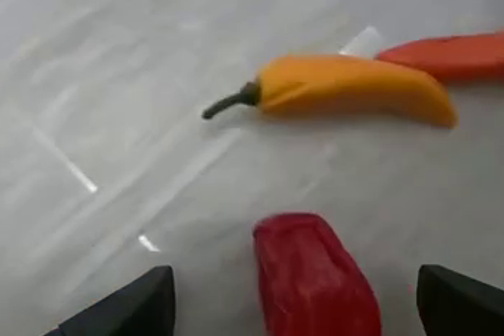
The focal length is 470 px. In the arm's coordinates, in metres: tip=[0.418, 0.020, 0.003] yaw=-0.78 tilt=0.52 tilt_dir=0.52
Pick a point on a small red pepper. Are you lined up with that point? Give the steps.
Small red pepper: at (322, 313)
Going straight down, the gripper lands at: (293, 292)
Offset right in the image ≈ 0.001 m
Offset up in the image ≈ -0.004 m
Image right, in the arm's axes = (cos(yaw), sin(yaw)) = (cos(-0.78), sin(-0.78)) = (0.711, -0.703)
Image up, in the arm's axes = (-sin(yaw), cos(yaw)) = (0.703, 0.711)
Move = offset right × image right + offset up × image up = 0.001 × (0.711, -0.703) + (-0.004) × (0.703, 0.711) = (-0.002, -0.004) m
Target = tip + move = (0.418, 0.020) + (-0.002, -0.004) = (0.416, 0.016) m
Distance to move = √((-0.002)² + (-0.004)²) = 0.004 m
Lined up (within 0.02 m)? 0.004 < 0.02, so yes
